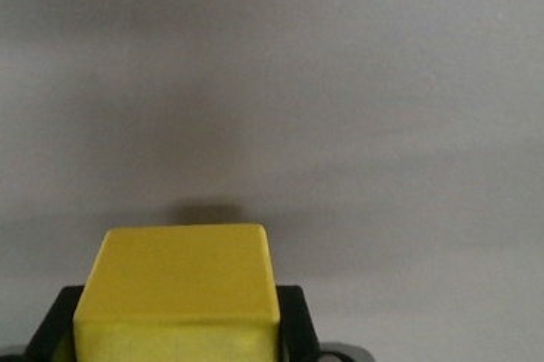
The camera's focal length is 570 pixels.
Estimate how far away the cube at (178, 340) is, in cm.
13.3
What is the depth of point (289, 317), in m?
0.14
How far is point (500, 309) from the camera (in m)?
0.21
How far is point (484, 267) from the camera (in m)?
0.20
